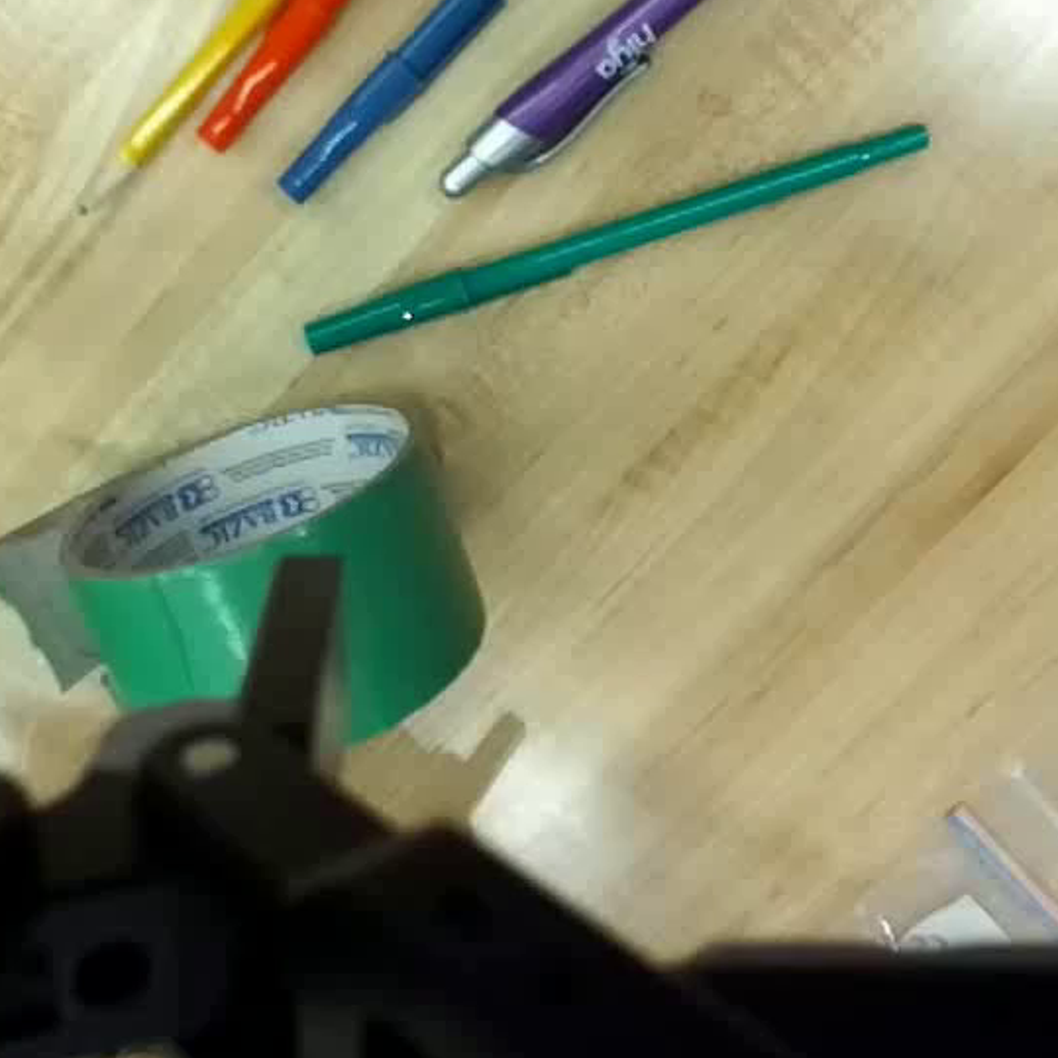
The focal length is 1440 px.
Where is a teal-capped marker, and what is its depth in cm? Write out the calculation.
Position in the image: (472, 285)
Edges: (306, 341), (928, 134)
Size in pixels = sqrt((928 - 306)**2 + (341 - 134)**2) = 656 px
Physical size ~ 15.4 cm
Distance = focal length * physical size / size in pixels = 1440 * 15.4 / 656 = 33.8 cm
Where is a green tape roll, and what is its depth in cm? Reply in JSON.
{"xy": [132, 576], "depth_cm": 27.8}
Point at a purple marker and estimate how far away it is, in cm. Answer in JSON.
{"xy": [542, 118], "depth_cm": 32.0}
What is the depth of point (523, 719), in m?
0.385
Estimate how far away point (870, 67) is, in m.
0.336
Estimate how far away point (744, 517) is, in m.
0.372
